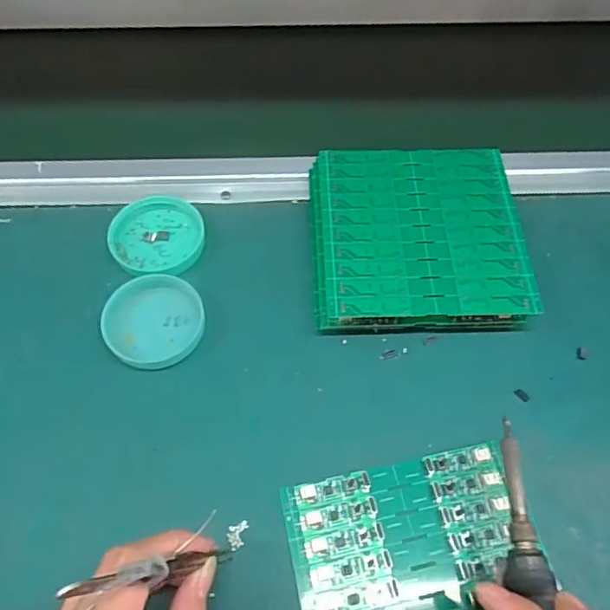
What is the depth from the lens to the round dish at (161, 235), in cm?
39.9
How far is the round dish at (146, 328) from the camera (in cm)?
35.8
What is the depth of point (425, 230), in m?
0.373
